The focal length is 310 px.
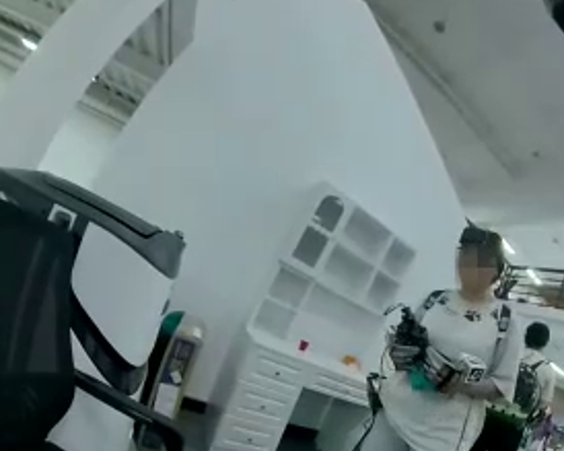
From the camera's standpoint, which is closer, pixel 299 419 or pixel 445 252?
pixel 299 419

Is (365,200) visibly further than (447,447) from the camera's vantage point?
Yes

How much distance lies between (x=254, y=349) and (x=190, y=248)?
2.756 ft

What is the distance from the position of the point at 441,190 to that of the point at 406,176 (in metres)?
0.431

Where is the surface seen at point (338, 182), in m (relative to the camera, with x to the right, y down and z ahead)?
(0.417, -0.340, 2.465)

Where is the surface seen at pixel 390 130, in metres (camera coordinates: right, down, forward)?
(0.861, -0.847, 2.637)

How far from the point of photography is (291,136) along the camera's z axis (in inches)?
94.82

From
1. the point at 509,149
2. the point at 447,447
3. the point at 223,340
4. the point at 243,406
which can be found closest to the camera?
the point at 447,447

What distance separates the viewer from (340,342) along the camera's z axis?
7.474 ft

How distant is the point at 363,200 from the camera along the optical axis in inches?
98.59

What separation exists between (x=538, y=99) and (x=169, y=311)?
611.0cm

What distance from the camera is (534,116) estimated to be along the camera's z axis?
4.562 m

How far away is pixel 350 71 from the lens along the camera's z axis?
2582 millimetres

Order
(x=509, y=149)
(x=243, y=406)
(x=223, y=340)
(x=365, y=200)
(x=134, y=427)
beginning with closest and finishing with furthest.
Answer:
1. (x=134, y=427)
2. (x=243, y=406)
3. (x=223, y=340)
4. (x=365, y=200)
5. (x=509, y=149)

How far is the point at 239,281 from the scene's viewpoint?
7.336ft

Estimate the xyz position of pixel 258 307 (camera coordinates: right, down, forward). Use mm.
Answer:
(-169, 522, 2060)

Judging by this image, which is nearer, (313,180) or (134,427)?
(134,427)

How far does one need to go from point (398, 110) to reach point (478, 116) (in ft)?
13.826

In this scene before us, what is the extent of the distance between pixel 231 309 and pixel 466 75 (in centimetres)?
568.7

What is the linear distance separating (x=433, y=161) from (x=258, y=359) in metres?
2.312

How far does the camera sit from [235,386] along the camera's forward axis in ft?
5.421

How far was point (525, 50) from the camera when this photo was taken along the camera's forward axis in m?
3.860

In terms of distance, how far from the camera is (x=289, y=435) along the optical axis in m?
2.223
